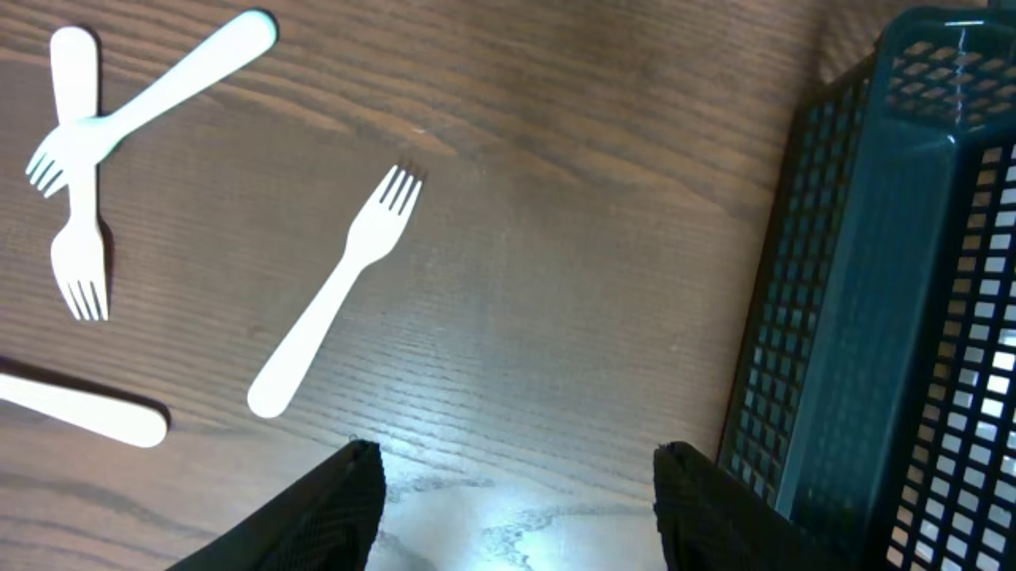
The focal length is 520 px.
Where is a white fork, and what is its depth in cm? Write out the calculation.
Location: (378, 224)
Endpoints: (254, 412), (412, 176)
Apparent size = sqrt((412 - 254)^2 + (412 - 176)^2) = 284 px
True size ≈ 16.3 cm
Depth = focal length * true size / apparent size = 520 * 16.3 / 284 = 29.8 cm
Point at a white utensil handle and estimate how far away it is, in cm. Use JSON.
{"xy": [118, 419], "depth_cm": 29.0}
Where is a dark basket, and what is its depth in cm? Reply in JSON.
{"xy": [869, 438], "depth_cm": 30.8}
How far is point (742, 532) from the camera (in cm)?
6.2
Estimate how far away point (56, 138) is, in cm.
27.5
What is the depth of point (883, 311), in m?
0.303
